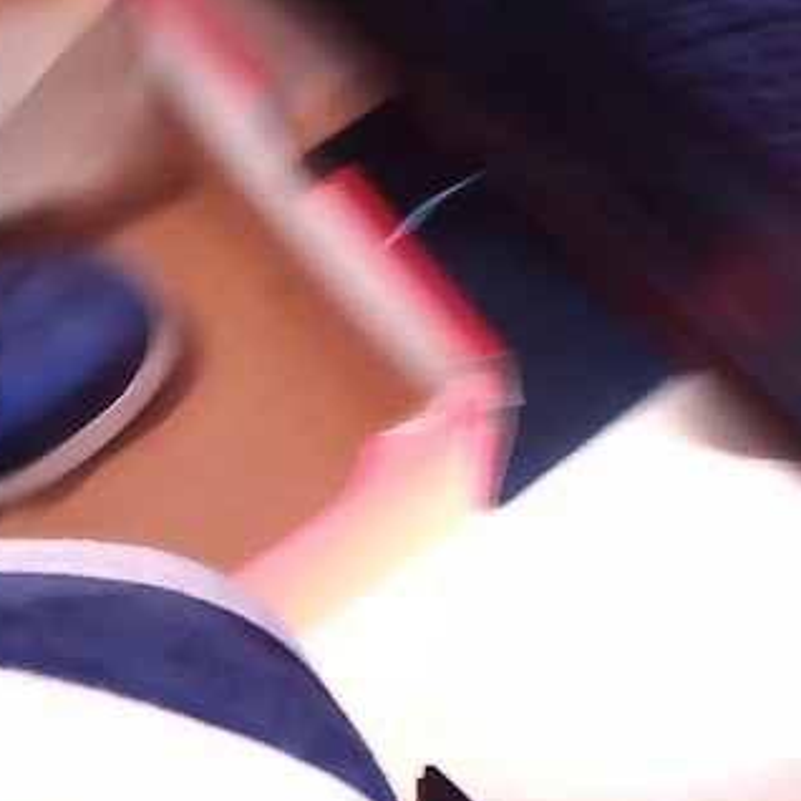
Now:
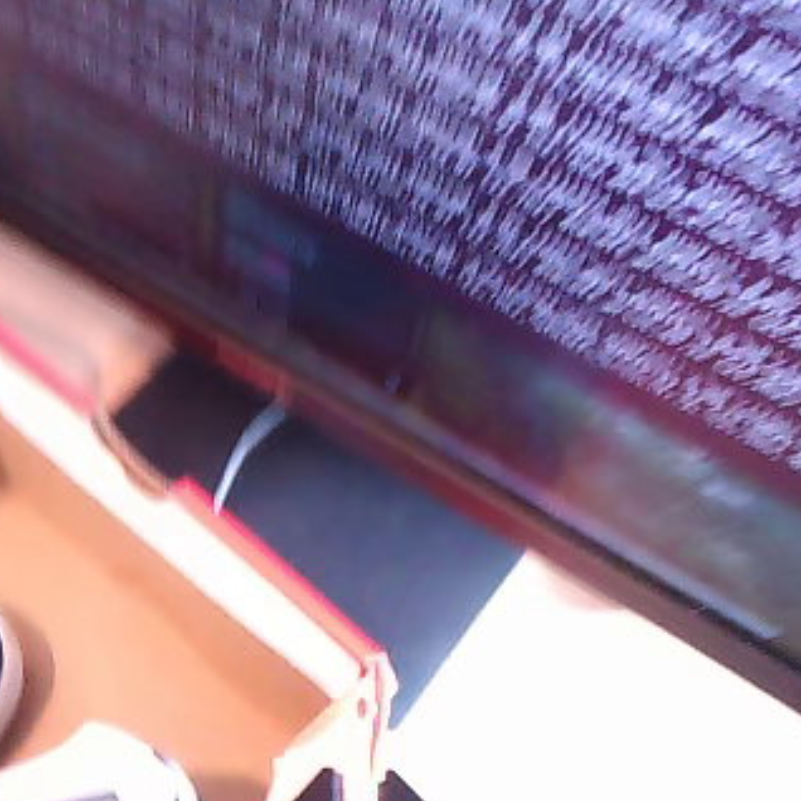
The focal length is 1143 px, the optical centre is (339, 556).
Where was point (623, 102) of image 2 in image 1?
out of view
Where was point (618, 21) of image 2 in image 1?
out of view
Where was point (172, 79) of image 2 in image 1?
out of view
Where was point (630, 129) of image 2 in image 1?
out of view
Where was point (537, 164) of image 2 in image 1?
out of view
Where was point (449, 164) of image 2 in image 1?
out of view
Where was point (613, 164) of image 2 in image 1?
out of view
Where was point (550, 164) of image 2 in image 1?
out of view
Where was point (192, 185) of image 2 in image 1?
out of view
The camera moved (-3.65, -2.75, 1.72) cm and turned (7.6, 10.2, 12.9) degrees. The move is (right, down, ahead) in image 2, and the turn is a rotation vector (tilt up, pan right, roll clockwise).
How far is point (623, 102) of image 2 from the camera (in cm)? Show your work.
Same point in image 1: out of view, so can't triangulate
Depth ≈ 24.4 cm
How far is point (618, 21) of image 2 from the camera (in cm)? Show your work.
Same point in image 1: out of view, so can't triangulate
Depth ≈ 23.4 cm
